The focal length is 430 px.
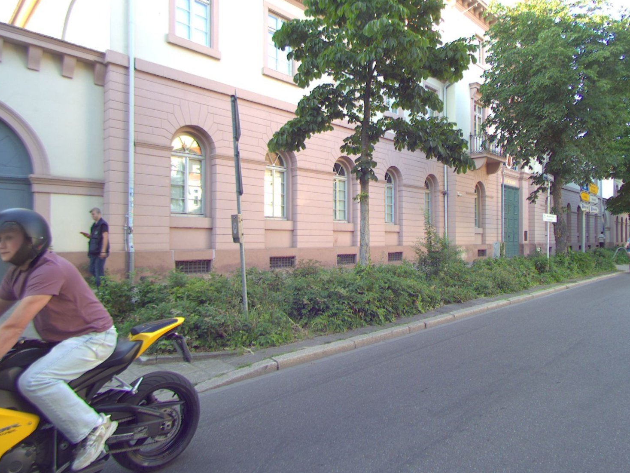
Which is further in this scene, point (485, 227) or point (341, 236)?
point (485, 227)

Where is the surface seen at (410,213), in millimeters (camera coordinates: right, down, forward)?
(4303, -993, 18969)

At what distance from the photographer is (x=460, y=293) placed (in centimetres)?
967

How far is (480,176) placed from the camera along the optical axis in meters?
22.5

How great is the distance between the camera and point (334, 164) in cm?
1841

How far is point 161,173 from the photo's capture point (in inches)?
448

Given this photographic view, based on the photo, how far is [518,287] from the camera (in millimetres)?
11277

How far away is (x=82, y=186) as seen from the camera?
34.5 ft

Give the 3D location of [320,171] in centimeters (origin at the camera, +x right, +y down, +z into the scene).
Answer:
(21, -223, 1517)

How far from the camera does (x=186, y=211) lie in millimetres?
12281

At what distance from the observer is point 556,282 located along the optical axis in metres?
12.9

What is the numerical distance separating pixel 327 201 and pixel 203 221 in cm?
483

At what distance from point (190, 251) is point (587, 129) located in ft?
56.2

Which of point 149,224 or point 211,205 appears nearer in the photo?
point 149,224

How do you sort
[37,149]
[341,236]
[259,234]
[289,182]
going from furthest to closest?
1. [341,236]
2. [289,182]
3. [259,234]
4. [37,149]

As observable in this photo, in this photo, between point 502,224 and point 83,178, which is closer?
point 83,178

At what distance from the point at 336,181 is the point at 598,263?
1273 cm

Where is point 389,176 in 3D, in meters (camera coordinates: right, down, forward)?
(3.40, -2.62, 19.07)

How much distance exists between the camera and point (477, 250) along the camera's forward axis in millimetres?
21949

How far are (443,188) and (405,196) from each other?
3.23 metres

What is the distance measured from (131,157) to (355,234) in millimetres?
8690

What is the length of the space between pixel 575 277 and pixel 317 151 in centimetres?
1002

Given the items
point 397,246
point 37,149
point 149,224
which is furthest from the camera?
point 397,246
